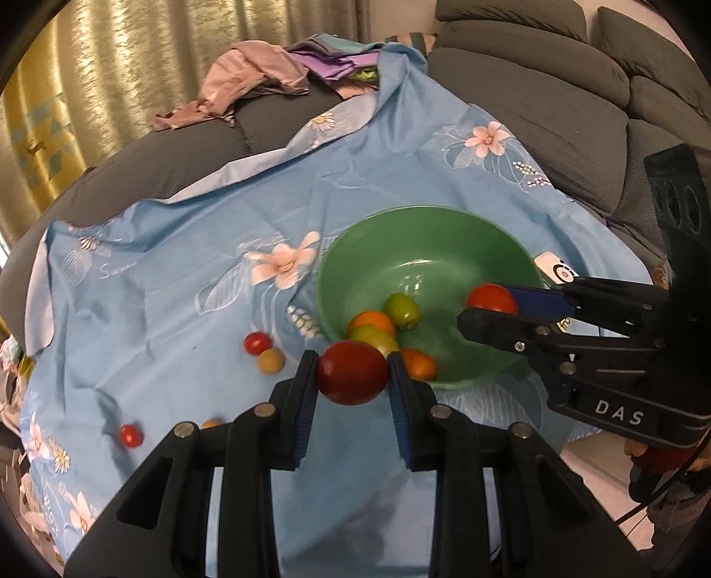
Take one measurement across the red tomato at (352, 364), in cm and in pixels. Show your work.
Actual size ≈ 2.6 cm
Edge pixels: (352, 341), (352, 405)
Size in the image = 405 - 341 = 64 px
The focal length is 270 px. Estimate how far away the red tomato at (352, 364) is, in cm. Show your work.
Distance = focal length × actual size / size in the image = 270 × 2.6 / 64 = 11.0 cm
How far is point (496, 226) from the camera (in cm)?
25.3
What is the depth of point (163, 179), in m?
0.411
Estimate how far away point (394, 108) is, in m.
0.568
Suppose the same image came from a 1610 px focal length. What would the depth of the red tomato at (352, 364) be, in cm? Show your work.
Distance = focal length × actual size / size in the image = 1610 × 2.6 / 64 = 65.4 cm
